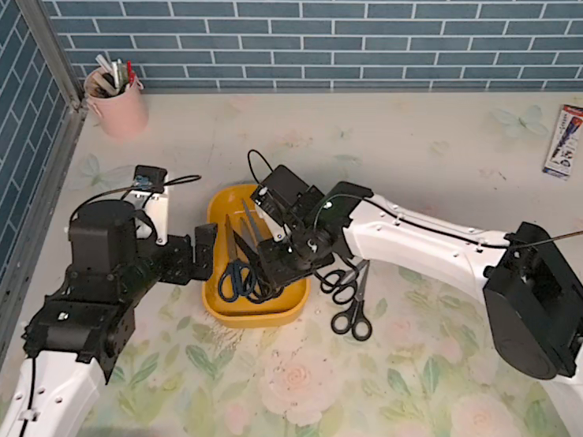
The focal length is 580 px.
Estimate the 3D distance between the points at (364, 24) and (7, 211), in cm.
73.6
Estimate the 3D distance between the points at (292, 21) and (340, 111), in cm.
21.2
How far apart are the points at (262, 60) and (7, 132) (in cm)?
49.0
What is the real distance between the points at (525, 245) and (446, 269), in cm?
7.8
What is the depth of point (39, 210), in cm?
109.8
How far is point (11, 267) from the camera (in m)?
1.027
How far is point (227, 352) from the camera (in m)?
0.882
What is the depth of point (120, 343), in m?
0.571
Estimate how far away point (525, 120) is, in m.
1.195
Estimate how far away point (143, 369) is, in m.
0.868
